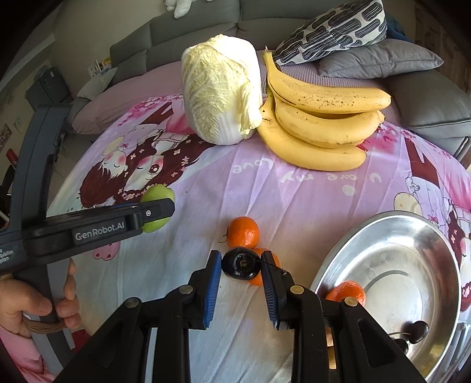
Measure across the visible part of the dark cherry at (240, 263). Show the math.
Real span: about 2.2 cm
Edges: (238, 279), (244, 247)
Apparent span = sqrt((244 - 238)^2 + (279 - 247)^2) = 33 px
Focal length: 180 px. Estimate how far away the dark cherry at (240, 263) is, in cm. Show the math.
Depth = focal length * real span / apparent span = 180 * 2.2 / 33 = 12.0 cm
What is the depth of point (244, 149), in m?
0.261
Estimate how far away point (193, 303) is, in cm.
7.3
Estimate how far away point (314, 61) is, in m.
0.399
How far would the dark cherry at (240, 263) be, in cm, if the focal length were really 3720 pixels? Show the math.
Depth = focal length * real span / apparent span = 3720 * 2.2 / 33 = 248.0 cm
